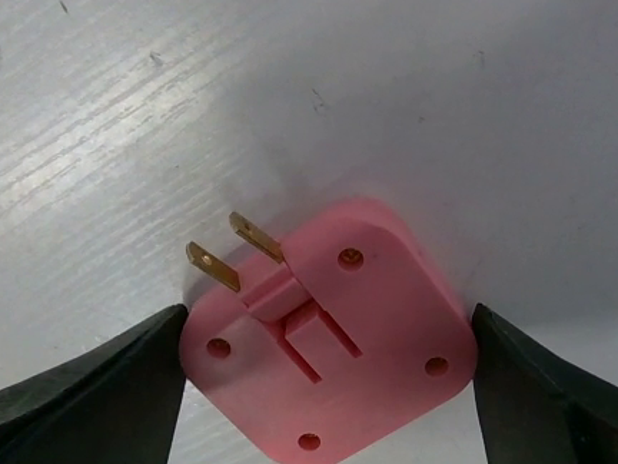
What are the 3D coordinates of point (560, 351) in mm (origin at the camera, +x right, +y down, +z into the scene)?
(69, 33, 149)

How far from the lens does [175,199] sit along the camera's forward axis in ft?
0.47

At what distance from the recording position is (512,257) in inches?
5.52

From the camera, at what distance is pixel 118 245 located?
15.0cm

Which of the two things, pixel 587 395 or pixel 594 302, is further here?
pixel 594 302

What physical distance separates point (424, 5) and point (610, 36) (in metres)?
0.04

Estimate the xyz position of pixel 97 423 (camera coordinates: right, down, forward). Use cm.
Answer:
(-3.6, 3.2, 9.6)

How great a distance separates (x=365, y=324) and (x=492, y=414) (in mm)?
34

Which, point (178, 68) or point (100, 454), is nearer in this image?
point (100, 454)

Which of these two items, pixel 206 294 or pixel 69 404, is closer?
pixel 69 404

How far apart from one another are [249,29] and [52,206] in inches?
2.68

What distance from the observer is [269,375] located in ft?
0.45

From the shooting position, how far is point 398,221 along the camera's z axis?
135mm

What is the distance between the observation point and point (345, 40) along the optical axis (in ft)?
0.41

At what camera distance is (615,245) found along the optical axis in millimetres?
136

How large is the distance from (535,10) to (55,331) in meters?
0.15

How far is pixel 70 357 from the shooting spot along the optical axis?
16.4 centimetres

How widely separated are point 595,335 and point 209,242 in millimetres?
106

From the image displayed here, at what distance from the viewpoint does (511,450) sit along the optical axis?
0.10 metres

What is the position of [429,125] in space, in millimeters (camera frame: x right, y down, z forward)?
(28, -25, 131)

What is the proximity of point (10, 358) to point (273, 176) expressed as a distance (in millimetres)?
96
